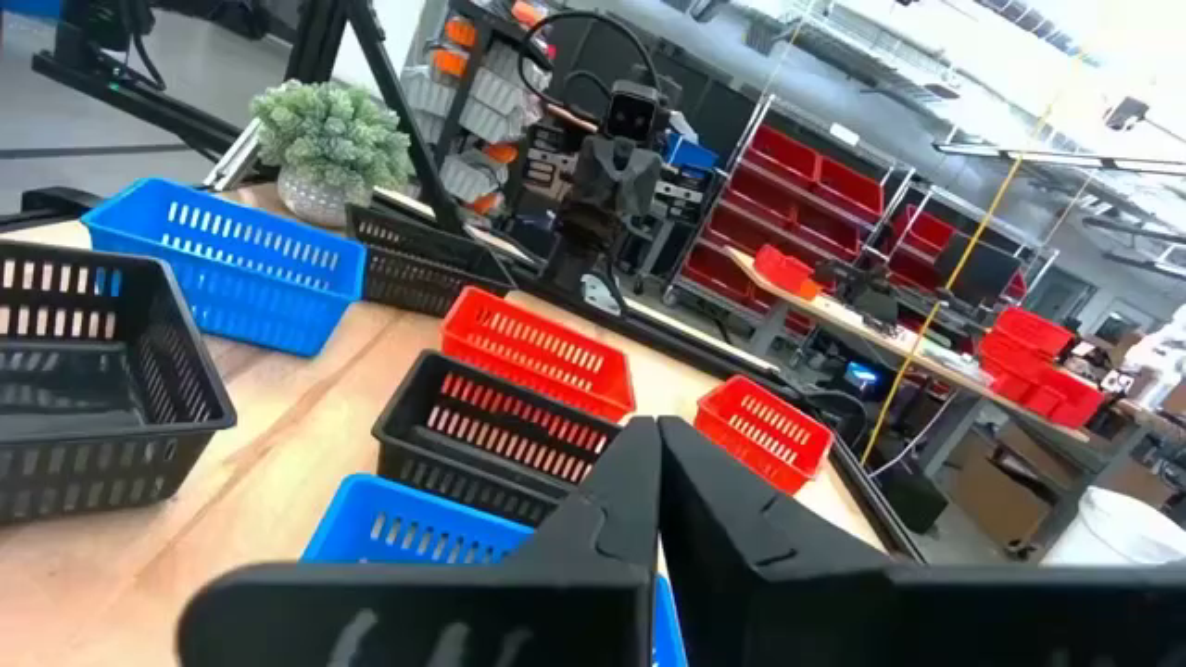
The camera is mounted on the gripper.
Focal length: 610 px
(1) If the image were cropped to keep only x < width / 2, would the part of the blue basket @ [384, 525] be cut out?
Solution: no
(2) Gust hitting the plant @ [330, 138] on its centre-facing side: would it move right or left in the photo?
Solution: left
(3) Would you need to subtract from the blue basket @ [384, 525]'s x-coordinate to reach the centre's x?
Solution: no
